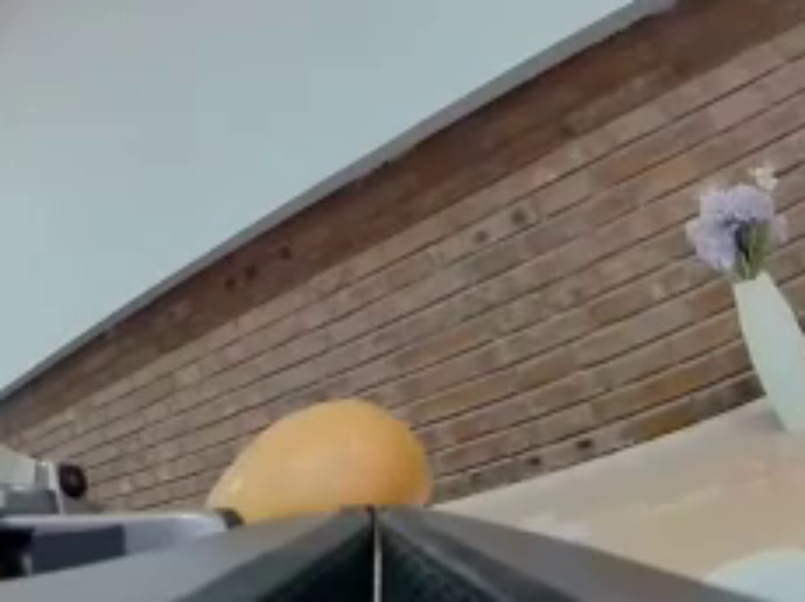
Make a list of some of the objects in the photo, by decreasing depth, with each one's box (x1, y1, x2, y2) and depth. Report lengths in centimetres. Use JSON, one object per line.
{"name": "purple flower", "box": [686, 168, 788, 280], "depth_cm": 58.1}
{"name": "orange round object", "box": [210, 399, 430, 522], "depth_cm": 19.0}

